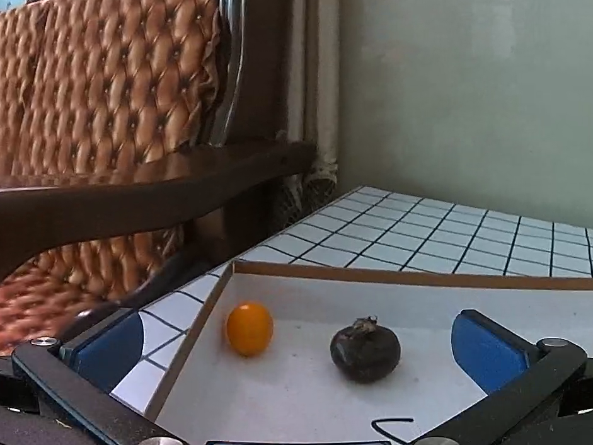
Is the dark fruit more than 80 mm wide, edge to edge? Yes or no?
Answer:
no
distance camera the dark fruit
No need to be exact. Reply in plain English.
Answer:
Looking through the camera, the dark fruit is about 267 mm away.
